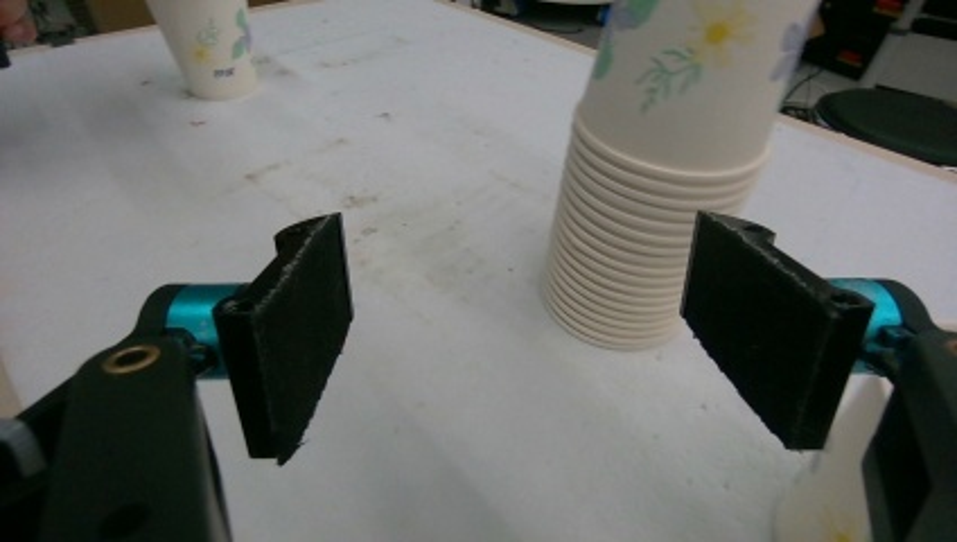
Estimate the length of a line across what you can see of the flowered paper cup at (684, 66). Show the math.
Real size ≈ 5.8 cm
Endpoints: (604, 39), (780, 98)
Size in the image = √((780 − 604)² + (98 − 39)²) = 186 px
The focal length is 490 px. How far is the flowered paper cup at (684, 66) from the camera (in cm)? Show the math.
Depth = focal length × real size / size in the image = 490 × 5.8 / 186 = 15.3 cm
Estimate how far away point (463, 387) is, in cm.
20.5
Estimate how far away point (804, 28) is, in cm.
14.0
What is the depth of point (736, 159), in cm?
16.3
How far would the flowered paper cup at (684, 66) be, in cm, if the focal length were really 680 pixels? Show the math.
Depth = focal length × real size / size in the image = 680 × 5.8 / 186 = 21.2 cm
